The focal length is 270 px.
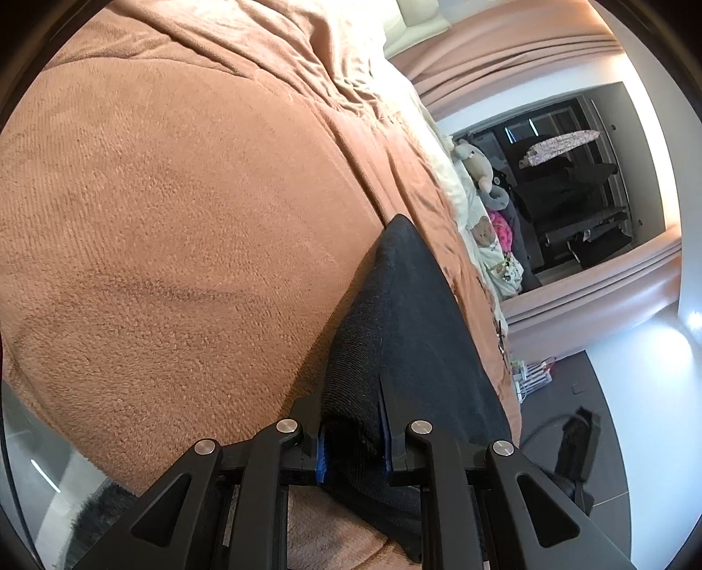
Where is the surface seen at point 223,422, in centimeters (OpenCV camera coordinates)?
(-4.2, 3.9, 7.4)

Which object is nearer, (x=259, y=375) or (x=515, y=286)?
(x=259, y=375)

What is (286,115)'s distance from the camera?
0.626 feet

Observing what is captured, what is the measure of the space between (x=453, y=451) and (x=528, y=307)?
1.854 metres

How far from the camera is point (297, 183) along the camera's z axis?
16.6cm

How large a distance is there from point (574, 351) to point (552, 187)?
1.255 meters

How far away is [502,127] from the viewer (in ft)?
5.731

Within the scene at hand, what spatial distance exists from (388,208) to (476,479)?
1.073 ft

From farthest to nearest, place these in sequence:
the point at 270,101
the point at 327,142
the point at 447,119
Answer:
the point at 447,119 → the point at 327,142 → the point at 270,101

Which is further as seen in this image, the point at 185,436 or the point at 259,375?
the point at 259,375

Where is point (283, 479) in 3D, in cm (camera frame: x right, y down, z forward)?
(-2.0, 5.1, 6.4)

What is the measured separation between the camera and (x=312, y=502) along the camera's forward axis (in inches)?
3.54

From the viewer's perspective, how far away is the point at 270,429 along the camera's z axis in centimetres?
7.3

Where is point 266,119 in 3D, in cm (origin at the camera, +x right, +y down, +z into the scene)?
(-6.5, -13.6, 16.1)

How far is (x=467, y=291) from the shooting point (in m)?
0.593

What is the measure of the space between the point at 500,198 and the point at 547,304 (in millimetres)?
773

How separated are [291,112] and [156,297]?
22.3cm

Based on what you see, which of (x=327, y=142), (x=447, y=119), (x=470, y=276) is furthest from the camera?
(x=447, y=119)

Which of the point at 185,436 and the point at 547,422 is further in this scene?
the point at 547,422

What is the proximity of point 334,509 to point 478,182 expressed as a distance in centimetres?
175.0

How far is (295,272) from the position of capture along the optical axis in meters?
0.133

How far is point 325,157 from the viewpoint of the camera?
22.3 centimetres

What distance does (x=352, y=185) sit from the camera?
0.840ft
